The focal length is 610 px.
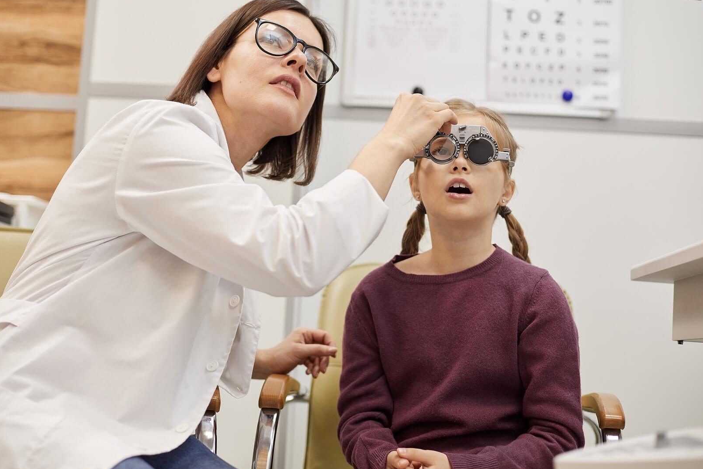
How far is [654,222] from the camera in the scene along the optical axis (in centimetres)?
218

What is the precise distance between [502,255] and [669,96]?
4.26ft

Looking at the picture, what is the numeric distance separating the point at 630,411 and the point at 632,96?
1123 mm

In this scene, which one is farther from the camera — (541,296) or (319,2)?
(319,2)

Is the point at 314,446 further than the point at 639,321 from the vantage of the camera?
No

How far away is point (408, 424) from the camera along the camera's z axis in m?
1.28

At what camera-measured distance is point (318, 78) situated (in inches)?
51.1

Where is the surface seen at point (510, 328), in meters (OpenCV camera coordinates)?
(0.33, 0.20, 1.28)

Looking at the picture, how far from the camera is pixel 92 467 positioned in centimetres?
78

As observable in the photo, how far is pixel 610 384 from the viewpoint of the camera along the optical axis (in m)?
2.10

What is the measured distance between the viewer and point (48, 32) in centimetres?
237

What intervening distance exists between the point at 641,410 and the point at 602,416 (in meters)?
0.94

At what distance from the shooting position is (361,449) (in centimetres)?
122

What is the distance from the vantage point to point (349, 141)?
2.27 metres

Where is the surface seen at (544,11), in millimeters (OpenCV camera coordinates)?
(717, -828, 2277)

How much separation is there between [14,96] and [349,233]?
199 cm

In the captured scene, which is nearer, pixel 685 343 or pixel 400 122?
pixel 400 122

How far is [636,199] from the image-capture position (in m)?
2.20

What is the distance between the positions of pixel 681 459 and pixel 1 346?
0.85 m

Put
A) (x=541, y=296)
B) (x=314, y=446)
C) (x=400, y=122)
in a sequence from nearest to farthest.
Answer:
(x=400, y=122)
(x=541, y=296)
(x=314, y=446)

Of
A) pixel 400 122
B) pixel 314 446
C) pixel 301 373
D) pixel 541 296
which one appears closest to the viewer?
pixel 400 122

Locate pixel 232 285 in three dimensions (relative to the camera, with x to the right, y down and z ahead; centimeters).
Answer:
(-22, 9, 113)

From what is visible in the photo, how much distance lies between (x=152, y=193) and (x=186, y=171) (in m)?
0.06
